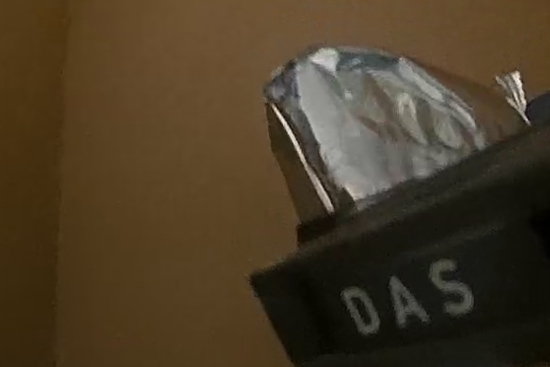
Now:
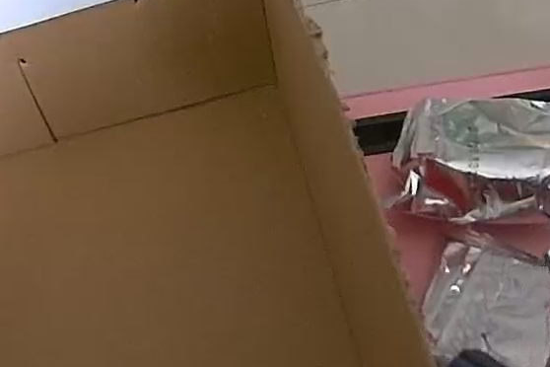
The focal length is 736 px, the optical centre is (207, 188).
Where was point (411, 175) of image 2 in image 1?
out of view
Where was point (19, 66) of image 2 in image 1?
out of view
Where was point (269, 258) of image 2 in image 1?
out of view
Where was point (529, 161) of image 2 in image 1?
out of view
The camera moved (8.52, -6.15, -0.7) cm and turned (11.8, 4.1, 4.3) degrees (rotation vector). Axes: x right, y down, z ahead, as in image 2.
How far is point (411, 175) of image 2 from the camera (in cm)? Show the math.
Match in image 1: out of view, so can't triangulate
Depth by eye ~ 29.0 cm
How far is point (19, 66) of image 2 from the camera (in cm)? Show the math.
Match in image 1: out of view, so can't triangulate
Depth by eye ~ 32.9 cm
